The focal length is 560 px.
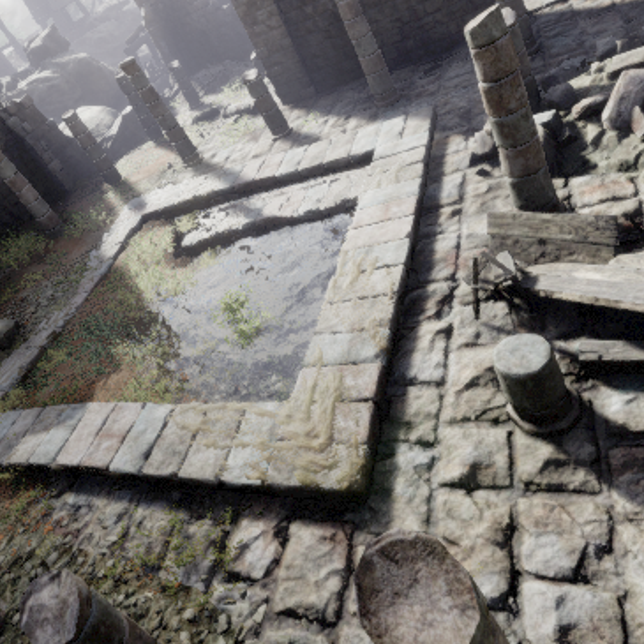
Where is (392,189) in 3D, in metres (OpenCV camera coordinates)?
(1.33, -2.62, 10.92)

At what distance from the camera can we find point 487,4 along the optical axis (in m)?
15.3

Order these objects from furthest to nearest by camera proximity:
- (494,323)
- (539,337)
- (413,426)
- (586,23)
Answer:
1. (586,23)
2. (494,323)
3. (413,426)
4. (539,337)

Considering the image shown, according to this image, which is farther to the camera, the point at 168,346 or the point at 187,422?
the point at 168,346

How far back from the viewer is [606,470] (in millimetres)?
6169

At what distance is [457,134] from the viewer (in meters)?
12.2

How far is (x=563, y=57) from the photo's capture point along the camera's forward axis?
38.0 ft

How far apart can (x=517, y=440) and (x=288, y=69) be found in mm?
14849

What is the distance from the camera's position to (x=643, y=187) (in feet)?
28.3

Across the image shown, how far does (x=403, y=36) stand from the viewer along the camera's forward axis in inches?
647

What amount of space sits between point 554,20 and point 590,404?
11.9 metres

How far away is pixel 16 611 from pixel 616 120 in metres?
11.3

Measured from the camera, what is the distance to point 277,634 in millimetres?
6307

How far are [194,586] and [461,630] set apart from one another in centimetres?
536

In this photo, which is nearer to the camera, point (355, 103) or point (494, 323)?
point (494, 323)

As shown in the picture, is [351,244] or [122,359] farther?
[122,359]

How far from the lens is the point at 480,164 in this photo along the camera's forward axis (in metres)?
10.9

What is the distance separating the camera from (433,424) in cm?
736

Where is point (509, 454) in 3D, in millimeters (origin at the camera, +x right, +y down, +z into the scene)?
(1970, 1363, 6691)

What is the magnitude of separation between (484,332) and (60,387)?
27.9ft

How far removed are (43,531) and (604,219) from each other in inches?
355

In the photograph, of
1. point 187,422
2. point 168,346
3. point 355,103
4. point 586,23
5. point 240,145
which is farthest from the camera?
point 240,145

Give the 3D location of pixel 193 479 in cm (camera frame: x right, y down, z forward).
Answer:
(-175, 204, 774)
